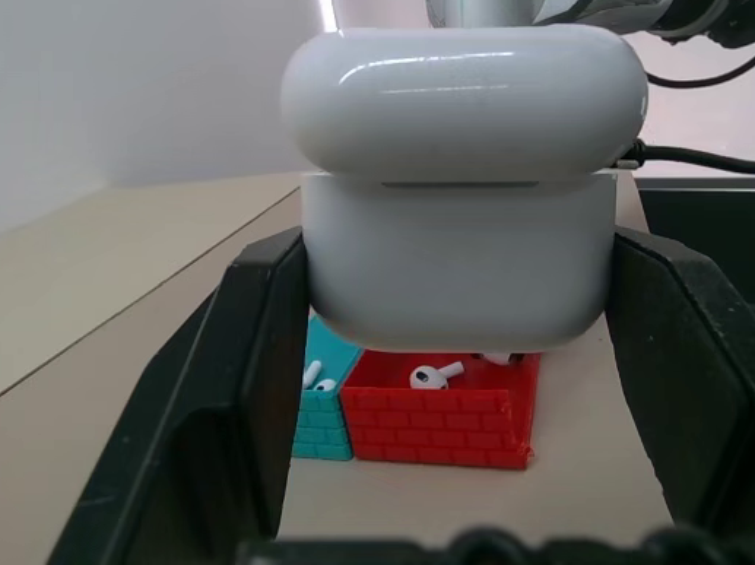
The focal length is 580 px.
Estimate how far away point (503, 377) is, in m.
0.258
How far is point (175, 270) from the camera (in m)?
0.486
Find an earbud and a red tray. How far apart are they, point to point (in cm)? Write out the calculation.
Earbud: at (438, 375), depth ≈ 25.4 cm
Red tray: at (475, 425), depth ≈ 20.8 cm
Offset in the image plane ≈ 1.1 cm
Depth offset = 25.4 − 20.8 = 4.6 cm
Straight-line distance = √(offset in the image plane² + depth offset²) = √(1.1² + 4.6²) = 4.7 cm
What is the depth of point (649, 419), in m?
0.079
